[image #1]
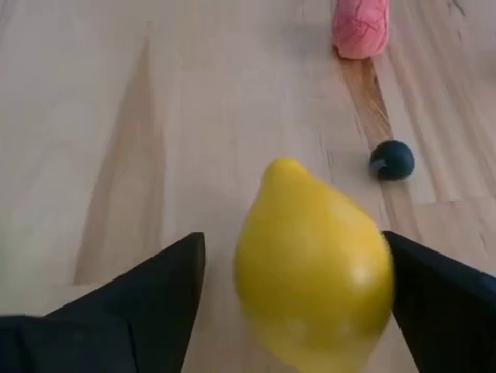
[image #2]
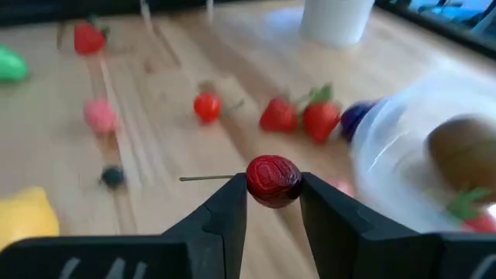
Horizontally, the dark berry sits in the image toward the left.
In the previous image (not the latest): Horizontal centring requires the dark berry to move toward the left.
